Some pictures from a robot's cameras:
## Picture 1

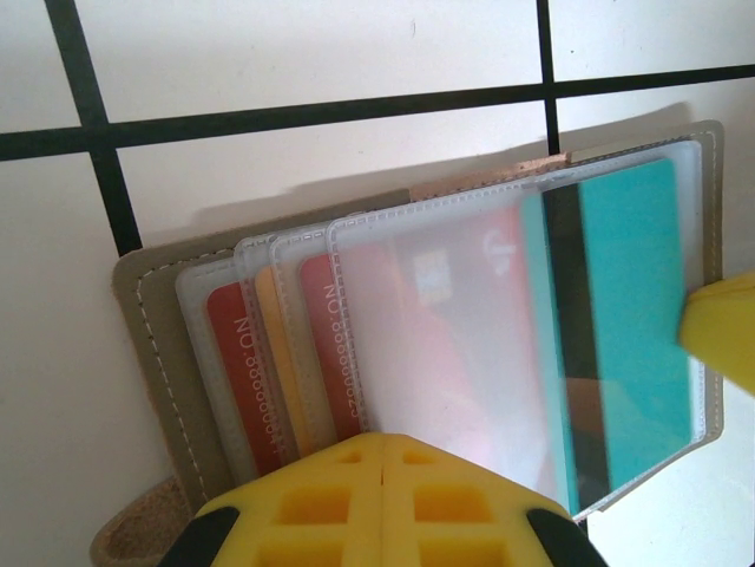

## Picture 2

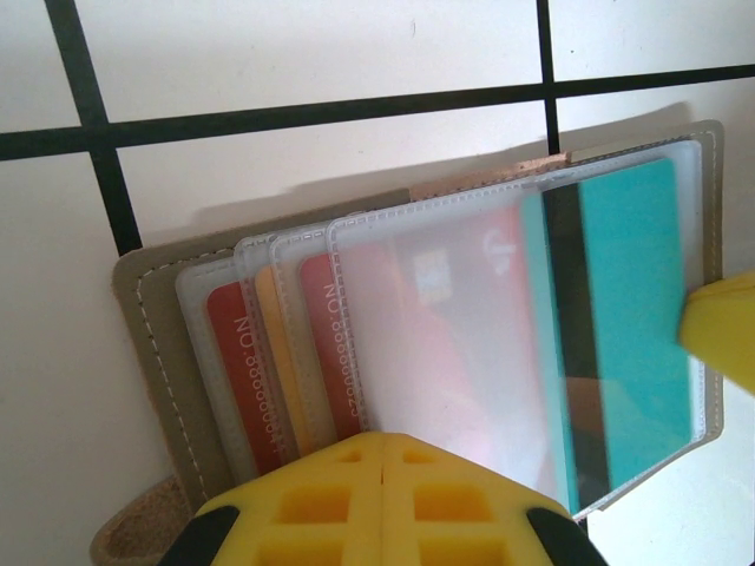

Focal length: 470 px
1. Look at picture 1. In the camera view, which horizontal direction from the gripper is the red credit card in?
left
